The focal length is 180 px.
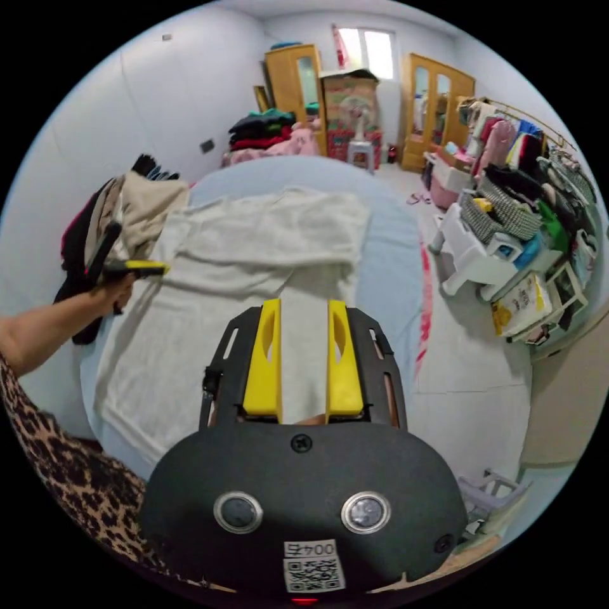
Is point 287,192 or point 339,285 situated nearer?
point 339,285

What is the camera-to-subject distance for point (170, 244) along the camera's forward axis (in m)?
0.459

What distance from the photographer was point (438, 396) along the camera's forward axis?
96.4 centimetres

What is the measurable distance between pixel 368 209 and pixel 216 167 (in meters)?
1.739

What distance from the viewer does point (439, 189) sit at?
1.466 m

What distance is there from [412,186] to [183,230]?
2.978m

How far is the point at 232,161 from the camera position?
4.193 ft

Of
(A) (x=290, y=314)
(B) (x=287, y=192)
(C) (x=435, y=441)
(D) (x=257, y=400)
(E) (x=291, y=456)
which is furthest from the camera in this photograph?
(C) (x=435, y=441)

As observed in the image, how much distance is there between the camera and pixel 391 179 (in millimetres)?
2096

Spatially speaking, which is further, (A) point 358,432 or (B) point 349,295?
(B) point 349,295

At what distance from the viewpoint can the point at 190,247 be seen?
43.3 centimetres

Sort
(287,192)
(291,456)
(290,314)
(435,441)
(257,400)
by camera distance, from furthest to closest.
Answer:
(435,441) > (287,192) > (290,314) > (257,400) > (291,456)

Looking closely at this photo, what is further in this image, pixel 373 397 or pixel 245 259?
pixel 245 259

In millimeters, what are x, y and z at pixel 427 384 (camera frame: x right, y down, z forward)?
(890, 526, 1020)

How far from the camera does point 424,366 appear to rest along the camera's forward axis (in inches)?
42.44

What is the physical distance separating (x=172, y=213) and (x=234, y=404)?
820mm

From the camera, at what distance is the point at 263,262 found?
36.0 centimetres

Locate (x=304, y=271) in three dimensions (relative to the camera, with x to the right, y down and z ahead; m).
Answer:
(0.001, -0.081, 0.361)

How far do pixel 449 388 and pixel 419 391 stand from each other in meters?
0.262

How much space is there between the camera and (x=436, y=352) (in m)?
1.094

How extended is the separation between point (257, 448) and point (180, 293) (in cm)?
45.4

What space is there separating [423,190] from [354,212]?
2.660m

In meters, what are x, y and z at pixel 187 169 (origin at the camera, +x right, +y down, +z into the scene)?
(-0.951, -1.147, 0.967)
